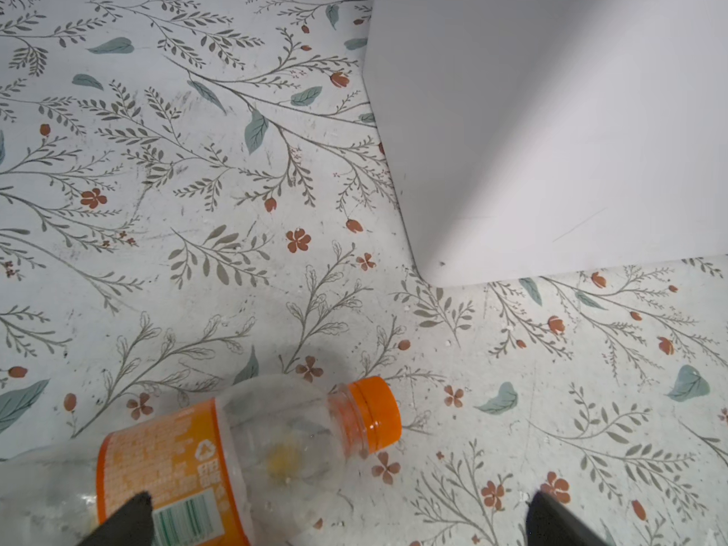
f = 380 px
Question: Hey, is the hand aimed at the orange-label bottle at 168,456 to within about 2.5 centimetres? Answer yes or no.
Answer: No

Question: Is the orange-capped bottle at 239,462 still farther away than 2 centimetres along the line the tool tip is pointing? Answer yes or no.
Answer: Yes

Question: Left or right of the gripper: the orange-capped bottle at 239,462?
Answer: Left

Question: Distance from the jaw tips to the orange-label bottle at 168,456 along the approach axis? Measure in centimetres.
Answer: Approx. 3.4 centimetres

